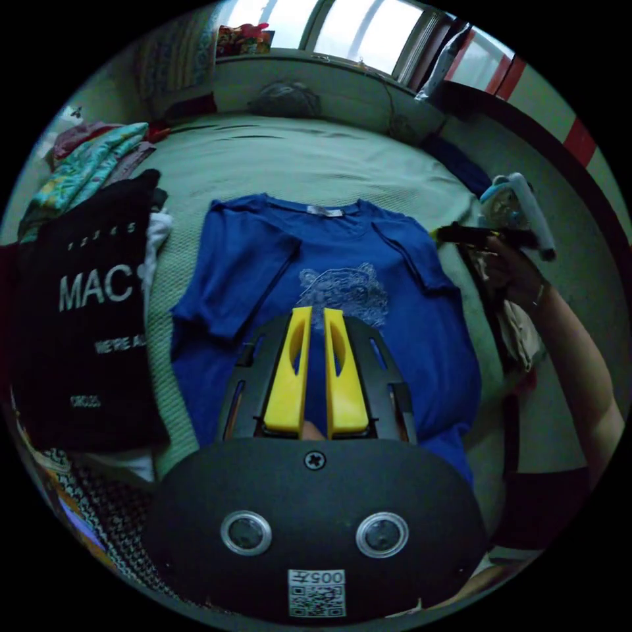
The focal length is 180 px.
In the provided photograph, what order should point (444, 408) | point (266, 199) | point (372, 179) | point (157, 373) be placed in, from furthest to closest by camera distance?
point (372, 179) > point (266, 199) > point (444, 408) > point (157, 373)

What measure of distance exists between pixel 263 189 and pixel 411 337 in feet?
1.540

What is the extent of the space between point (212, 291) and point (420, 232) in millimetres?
497

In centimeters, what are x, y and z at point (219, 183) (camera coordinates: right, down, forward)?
(-25.8, -35.6, 35.2)

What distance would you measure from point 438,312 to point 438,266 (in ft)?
0.388

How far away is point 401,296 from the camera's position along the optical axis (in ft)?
1.122

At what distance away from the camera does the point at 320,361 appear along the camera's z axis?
263 mm

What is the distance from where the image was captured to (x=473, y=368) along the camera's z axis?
0.320 meters

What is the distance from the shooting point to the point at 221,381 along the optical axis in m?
0.232

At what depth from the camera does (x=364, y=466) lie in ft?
0.149

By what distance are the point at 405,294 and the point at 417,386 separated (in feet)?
0.585

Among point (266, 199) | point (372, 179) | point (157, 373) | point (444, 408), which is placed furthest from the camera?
point (372, 179)

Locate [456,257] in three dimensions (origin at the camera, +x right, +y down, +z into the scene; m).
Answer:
(0.418, -0.197, 0.451)

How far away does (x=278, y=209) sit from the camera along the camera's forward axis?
349 millimetres

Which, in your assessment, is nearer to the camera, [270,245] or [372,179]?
[270,245]

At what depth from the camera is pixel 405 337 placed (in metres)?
0.312

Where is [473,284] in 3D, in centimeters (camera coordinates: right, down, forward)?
(46.1, -11.3, 43.4)

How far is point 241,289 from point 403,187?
26.98 inches

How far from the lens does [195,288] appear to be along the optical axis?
0.783ft

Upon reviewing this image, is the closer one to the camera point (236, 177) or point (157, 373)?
point (157, 373)

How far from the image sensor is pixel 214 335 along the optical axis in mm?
238

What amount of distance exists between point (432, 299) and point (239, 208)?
454 mm

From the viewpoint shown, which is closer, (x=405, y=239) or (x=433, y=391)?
(x=433, y=391)
